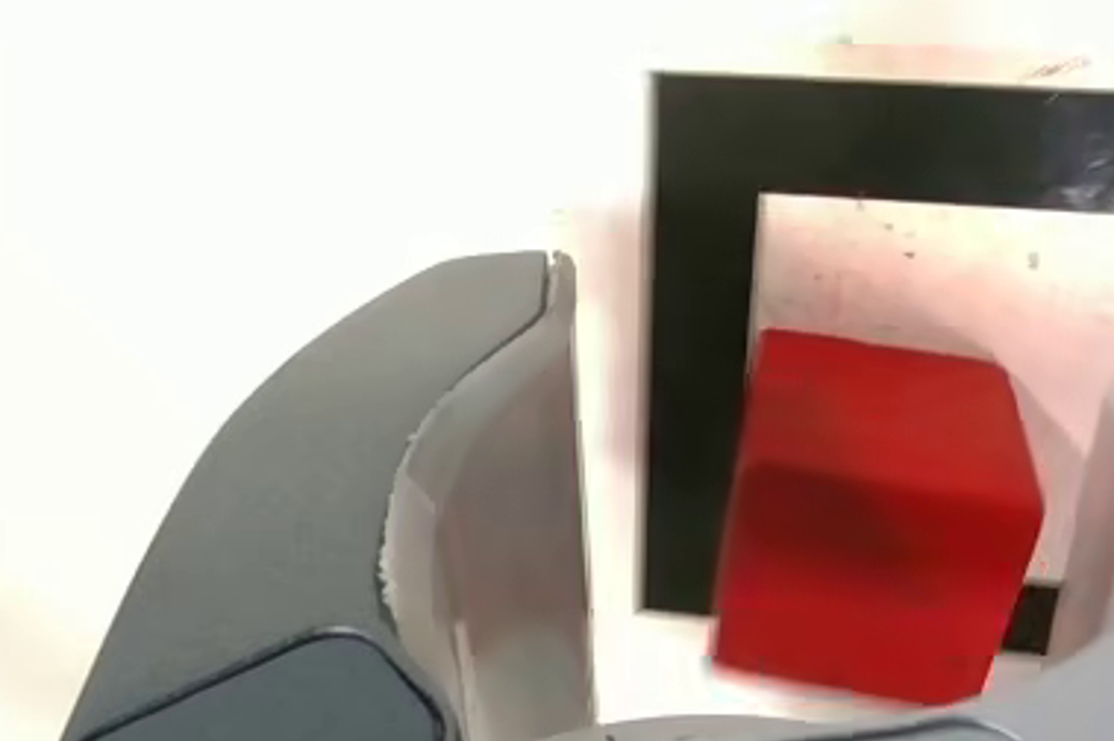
Could you estimate how far the red cube is from the camera? -> 6.3 in
Do you know how wide the red cube is? -> 1.6 in
